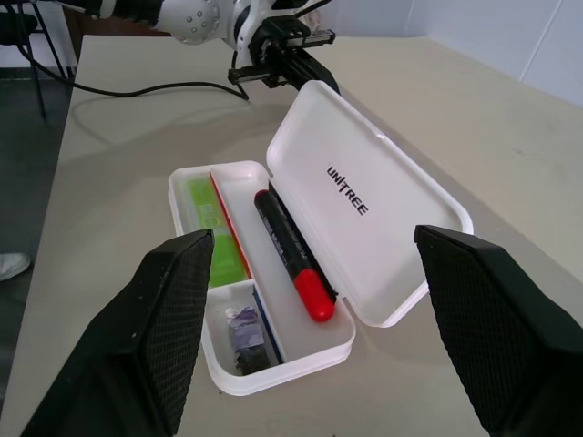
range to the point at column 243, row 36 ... 352 mm.
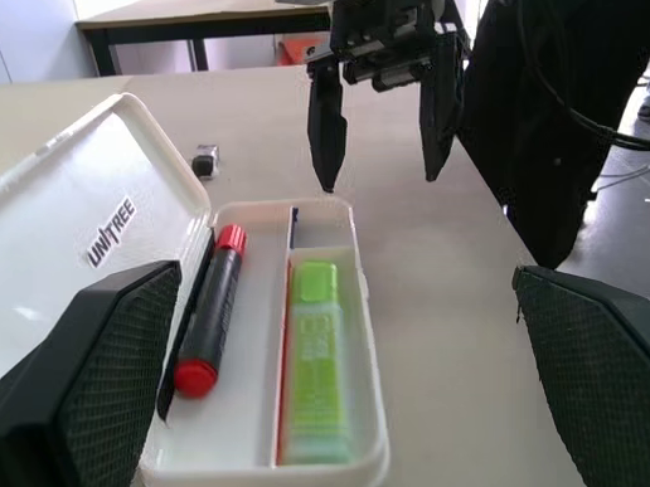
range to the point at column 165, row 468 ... 160 mm.
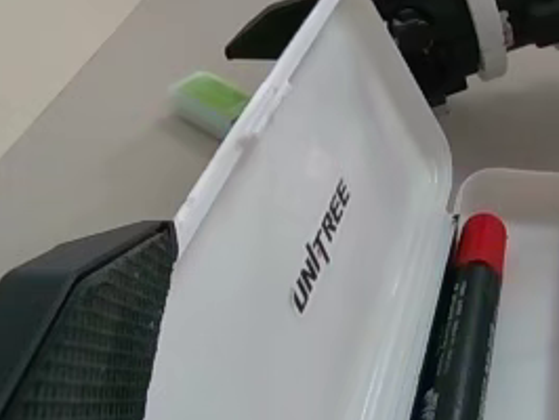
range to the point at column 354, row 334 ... 223 mm.
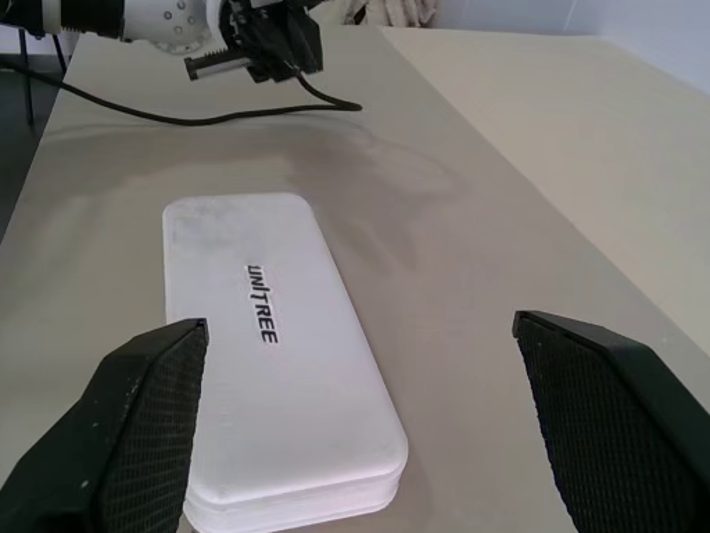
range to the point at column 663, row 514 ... 64 mm.
